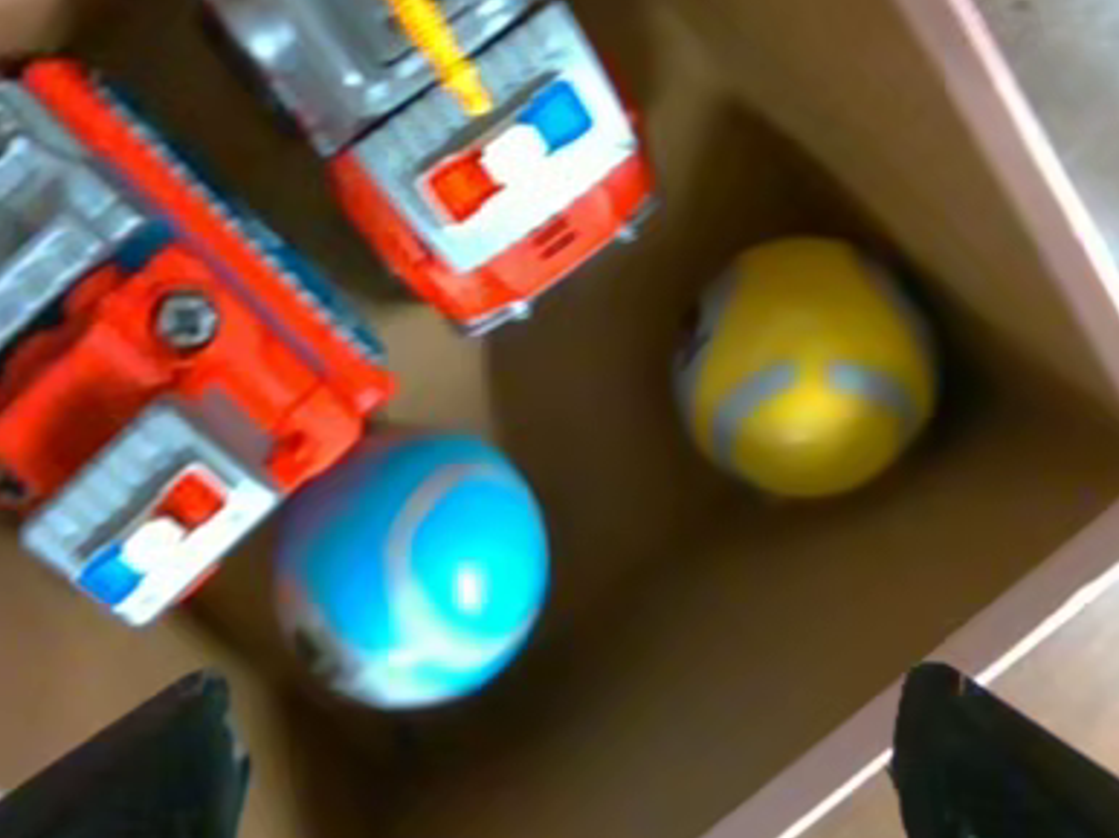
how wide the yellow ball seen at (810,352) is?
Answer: 0.052 m
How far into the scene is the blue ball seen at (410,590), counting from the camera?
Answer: 0.188 m
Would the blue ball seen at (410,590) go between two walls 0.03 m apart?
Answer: Nope
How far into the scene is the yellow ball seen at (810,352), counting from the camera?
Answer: 0.187 m
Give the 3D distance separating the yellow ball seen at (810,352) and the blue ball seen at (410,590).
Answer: 0.093 m
